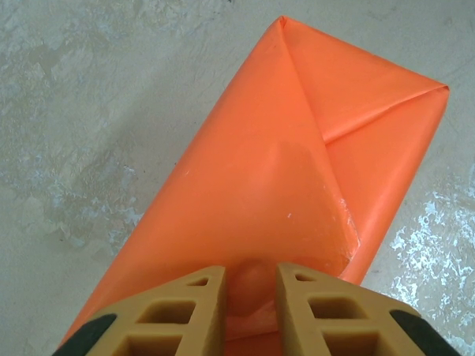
[request] Next target the orange paper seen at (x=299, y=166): what gripper-frame move gets the fingertips there (m)?
[reply] 0.015 to the right, 0.030 up, 0.014 forward
